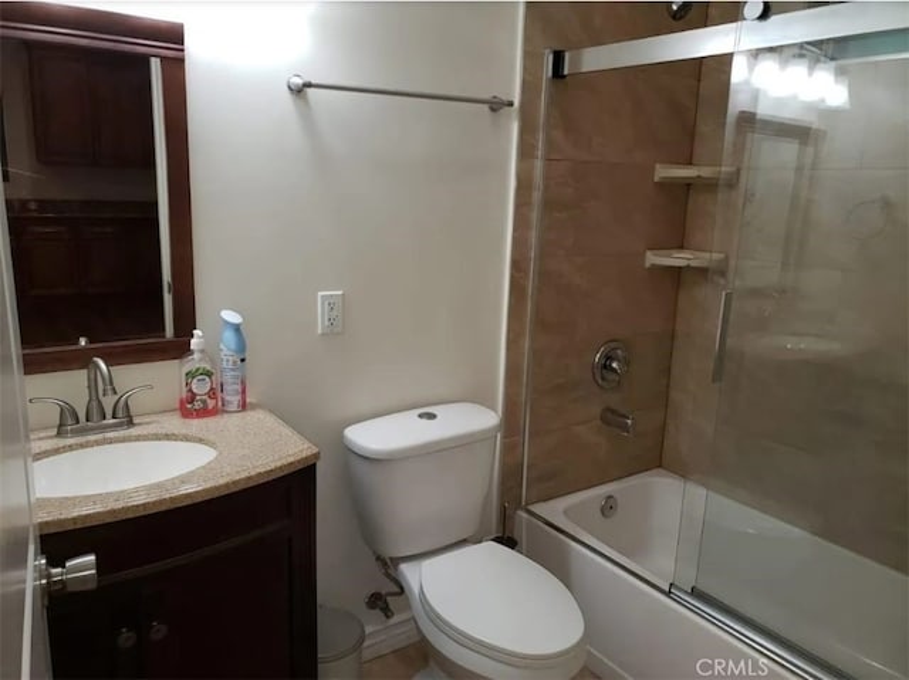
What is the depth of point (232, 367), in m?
1.665
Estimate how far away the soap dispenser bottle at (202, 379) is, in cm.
162.3
